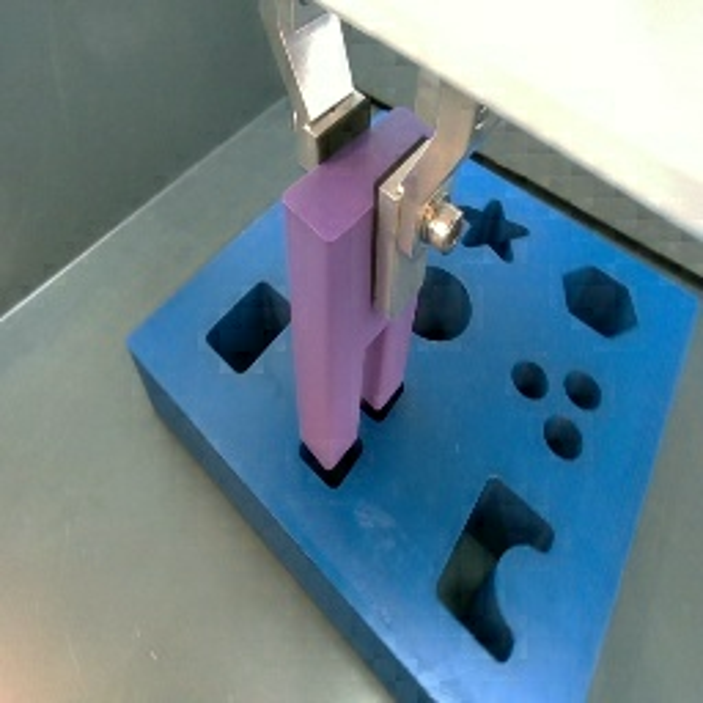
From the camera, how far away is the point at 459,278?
25.0 cm

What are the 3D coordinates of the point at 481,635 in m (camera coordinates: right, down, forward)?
(0.060, 0.093, 0.184)

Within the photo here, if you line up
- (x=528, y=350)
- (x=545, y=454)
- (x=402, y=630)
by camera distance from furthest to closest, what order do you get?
(x=528, y=350), (x=545, y=454), (x=402, y=630)

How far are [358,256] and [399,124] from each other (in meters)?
0.038

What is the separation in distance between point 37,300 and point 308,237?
0.268m

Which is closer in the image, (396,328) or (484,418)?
(396,328)

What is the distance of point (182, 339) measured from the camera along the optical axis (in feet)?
0.726

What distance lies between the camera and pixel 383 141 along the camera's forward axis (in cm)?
13.4

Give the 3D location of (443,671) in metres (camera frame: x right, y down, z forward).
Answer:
(0.037, 0.088, 0.156)

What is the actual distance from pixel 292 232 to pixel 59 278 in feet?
0.859

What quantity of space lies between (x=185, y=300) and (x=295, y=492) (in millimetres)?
105

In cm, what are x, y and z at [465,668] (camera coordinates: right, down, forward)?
(4.5, 8.8, 15.6)

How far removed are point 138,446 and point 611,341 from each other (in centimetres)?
26.9

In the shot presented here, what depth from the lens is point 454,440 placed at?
0.656 ft

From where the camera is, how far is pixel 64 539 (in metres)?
0.220

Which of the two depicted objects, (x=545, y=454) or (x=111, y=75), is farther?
(x=111, y=75)

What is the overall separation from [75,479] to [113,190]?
172mm

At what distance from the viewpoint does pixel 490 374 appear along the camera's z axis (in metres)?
0.219

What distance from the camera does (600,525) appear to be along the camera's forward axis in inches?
7.21

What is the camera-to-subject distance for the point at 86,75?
28.9cm

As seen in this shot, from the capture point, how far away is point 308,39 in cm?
11.7

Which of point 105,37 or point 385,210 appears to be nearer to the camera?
point 385,210

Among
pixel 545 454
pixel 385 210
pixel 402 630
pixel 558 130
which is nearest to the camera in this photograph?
pixel 558 130
